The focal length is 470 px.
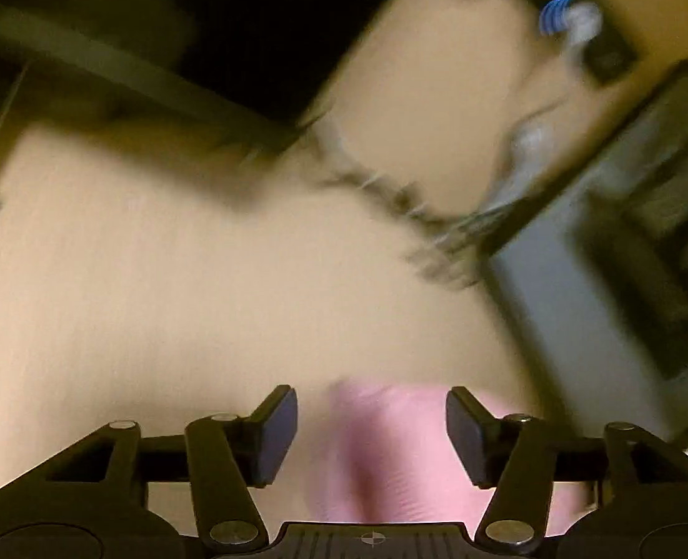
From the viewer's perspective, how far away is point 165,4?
0.643 ft

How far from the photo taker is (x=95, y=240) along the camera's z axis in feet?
0.88

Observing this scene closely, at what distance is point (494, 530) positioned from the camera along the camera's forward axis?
59 mm

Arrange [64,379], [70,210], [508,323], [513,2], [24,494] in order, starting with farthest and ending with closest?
[508,323] → [513,2] → [70,210] → [64,379] → [24,494]

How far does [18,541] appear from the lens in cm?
4.9

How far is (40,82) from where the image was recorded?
0.30 metres

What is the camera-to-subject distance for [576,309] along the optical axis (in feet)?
1.55

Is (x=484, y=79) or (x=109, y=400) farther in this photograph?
(x=484, y=79)

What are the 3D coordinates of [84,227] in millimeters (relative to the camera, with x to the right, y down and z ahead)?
(-167, -34, 266)

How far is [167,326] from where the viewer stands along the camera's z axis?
266 millimetres

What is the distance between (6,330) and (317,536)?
0.705 feet

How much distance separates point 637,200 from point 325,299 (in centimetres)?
36.6

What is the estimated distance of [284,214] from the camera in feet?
1.39

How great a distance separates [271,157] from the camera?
0.908 feet

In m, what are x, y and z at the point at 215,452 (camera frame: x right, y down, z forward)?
(-0.026, 0.034, 0.086)

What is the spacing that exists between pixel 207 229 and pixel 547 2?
41.6cm

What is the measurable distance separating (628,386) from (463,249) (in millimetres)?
289

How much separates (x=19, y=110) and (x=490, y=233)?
55.2 cm

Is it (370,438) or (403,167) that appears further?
(403,167)

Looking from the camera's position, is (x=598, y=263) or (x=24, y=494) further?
(x=598, y=263)

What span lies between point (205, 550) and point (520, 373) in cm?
52.2

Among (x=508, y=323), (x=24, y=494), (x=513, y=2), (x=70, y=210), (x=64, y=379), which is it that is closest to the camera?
(x=24, y=494)

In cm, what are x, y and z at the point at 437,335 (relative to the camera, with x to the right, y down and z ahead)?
(9.3, 5.5, 45.7)
